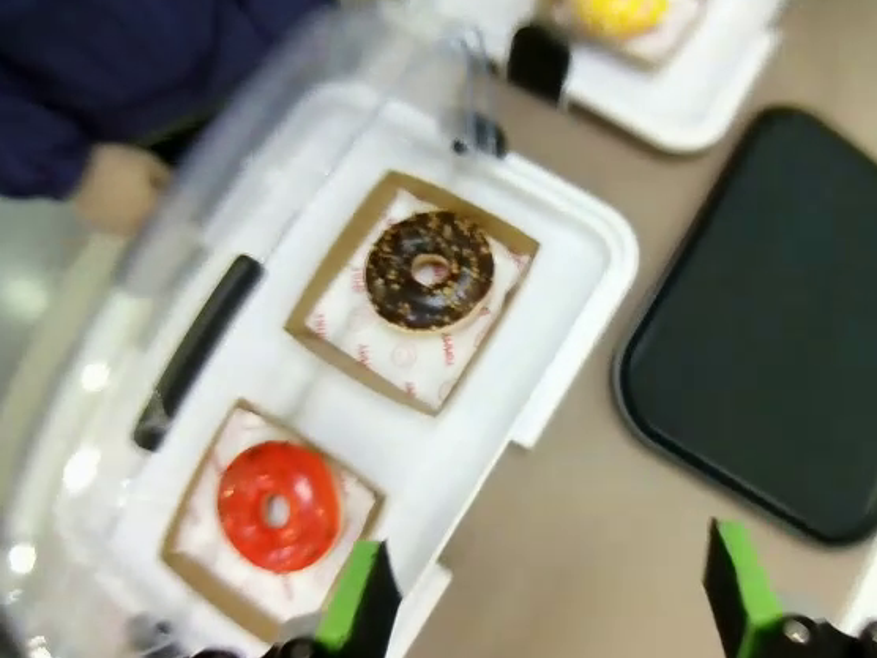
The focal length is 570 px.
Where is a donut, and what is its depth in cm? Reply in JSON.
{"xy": [447, 239], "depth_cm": 38.7}
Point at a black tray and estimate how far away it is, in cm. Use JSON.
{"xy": [779, 365], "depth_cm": 40.9}
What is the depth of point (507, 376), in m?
0.40
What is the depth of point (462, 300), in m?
0.38
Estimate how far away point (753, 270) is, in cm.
42.1
